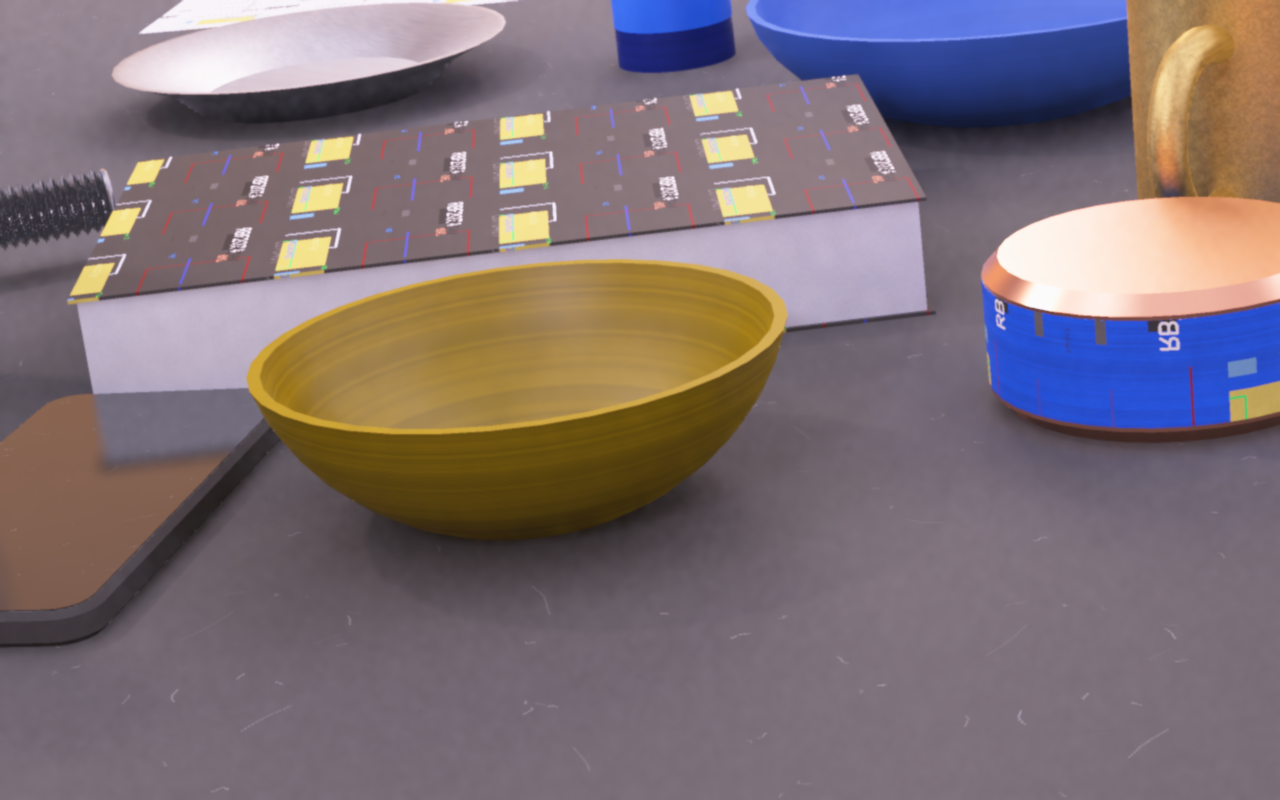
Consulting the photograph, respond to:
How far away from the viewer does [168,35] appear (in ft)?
4.089

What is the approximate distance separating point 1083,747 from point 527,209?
0.310 m

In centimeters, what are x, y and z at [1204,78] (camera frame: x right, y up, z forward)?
(14.5, 8.2, 73.3)

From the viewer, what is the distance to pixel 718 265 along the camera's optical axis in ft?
2.430

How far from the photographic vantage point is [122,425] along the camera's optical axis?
27.88 inches

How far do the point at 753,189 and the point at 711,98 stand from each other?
0.373 feet

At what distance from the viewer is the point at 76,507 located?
2.148ft

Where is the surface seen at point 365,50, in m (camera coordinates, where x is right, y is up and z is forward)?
(-0.109, 0.139, 1.134)

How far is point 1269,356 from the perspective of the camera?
630 mm

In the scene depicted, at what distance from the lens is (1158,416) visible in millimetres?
632

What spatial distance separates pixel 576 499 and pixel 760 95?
0.292 m

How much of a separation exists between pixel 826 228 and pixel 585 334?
3.26 inches

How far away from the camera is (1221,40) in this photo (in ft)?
2.359

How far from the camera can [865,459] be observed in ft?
2.132

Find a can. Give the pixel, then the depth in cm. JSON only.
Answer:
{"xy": [1140, 320], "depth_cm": 62.6}

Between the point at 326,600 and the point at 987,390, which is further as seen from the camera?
the point at 987,390

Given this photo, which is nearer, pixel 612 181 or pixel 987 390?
pixel 987 390

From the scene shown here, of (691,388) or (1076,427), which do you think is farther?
(1076,427)

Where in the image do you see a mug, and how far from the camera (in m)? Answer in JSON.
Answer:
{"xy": [1206, 97], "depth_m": 0.734}
